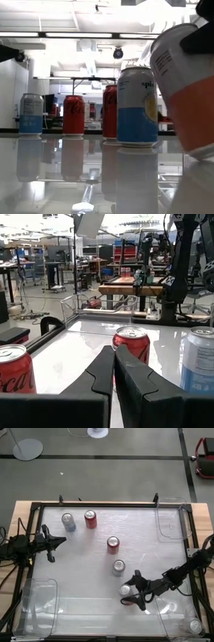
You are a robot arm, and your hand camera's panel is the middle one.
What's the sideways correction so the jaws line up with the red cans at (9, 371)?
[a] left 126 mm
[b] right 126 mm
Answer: [a] left 126 mm
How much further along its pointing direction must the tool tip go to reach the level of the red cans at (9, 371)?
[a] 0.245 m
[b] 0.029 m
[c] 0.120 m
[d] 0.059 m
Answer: [c] 0.120 m
